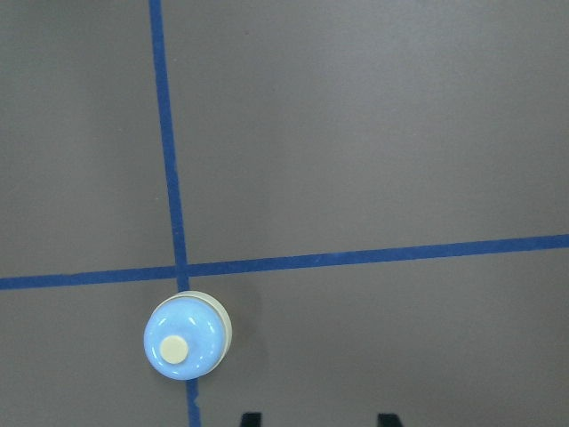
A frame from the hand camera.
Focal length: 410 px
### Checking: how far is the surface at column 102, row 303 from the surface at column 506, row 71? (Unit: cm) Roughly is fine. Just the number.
36

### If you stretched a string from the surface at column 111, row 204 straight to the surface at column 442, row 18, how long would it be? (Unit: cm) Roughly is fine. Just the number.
29

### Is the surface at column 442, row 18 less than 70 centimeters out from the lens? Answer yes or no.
yes

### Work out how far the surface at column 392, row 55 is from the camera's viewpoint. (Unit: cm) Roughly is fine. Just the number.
31

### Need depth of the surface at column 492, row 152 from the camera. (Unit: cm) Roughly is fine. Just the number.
30

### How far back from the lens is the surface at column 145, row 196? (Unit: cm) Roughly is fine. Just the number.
33

